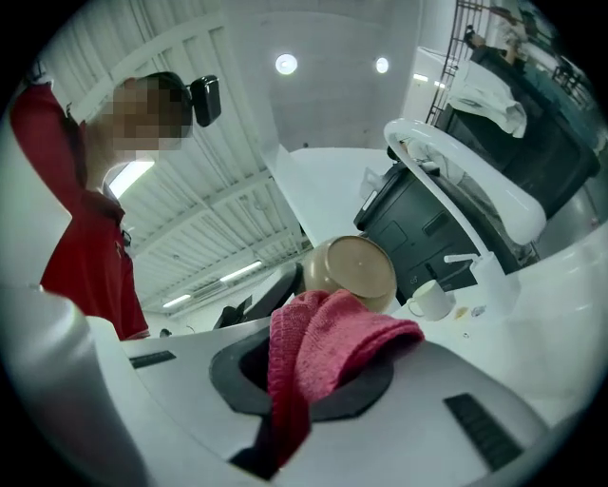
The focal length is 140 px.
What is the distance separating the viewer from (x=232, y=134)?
1.382 meters

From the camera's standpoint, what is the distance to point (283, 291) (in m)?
0.132

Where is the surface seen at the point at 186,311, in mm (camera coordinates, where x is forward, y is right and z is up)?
(3720, -4031, -2338)

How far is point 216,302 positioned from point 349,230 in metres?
4.770

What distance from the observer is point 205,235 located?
256.7 cm

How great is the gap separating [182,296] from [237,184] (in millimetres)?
4221

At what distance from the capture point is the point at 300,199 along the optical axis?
107.8cm

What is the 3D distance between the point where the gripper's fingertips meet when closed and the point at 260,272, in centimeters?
446.0

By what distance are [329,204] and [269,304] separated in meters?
0.979

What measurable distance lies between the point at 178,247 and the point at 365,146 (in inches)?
263.84

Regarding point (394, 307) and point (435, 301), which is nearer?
point (435, 301)

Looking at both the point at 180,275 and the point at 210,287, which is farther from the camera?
the point at 210,287

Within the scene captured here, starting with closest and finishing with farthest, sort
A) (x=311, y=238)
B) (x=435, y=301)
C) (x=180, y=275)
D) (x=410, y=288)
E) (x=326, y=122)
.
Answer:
1. (x=435, y=301)
2. (x=410, y=288)
3. (x=311, y=238)
4. (x=180, y=275)
5. (x=326, y=122)

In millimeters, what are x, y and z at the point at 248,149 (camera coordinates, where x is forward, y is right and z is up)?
(1649, -775, 1230)

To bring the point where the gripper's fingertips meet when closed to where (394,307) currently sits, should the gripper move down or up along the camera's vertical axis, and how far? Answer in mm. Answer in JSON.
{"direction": "down", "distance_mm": 324}

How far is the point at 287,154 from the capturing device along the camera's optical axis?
1.372m

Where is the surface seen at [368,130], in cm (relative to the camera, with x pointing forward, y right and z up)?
(415.1, 220.2, 398.0)

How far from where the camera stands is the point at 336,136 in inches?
158.41

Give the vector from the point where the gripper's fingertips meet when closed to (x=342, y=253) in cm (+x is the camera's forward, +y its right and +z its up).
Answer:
(2.0, 3.9, 4.3)

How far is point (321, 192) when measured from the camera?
1.086m

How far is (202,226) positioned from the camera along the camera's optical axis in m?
2.369

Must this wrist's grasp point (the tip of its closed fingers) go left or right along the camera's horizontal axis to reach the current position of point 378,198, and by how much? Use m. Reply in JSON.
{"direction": "right", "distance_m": 0.371}

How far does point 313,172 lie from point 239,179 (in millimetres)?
1270

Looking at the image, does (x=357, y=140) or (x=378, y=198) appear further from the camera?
(x=357, y=140)

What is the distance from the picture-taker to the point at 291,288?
0.133m

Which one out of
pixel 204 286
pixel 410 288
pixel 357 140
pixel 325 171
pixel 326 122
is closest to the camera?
pixel 410 288

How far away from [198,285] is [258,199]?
3.427 meters
